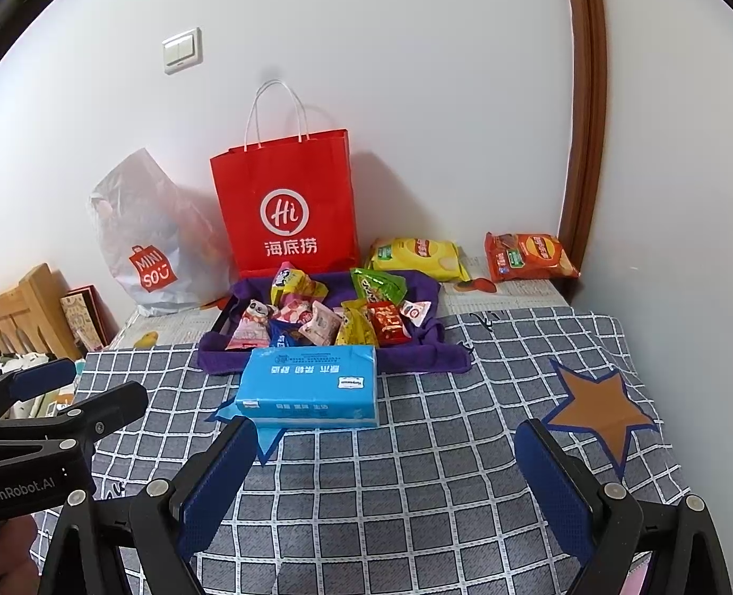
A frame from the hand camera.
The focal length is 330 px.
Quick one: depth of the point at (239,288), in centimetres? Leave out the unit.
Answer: 56.1
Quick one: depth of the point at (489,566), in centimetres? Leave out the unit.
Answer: 20.2
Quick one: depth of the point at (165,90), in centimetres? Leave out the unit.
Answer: 45.8
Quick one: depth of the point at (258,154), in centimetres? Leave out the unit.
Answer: 46.5
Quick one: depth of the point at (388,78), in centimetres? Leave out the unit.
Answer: 49.3
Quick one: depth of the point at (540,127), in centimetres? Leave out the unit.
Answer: 53.3
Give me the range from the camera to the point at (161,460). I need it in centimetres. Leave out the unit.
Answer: 31.0
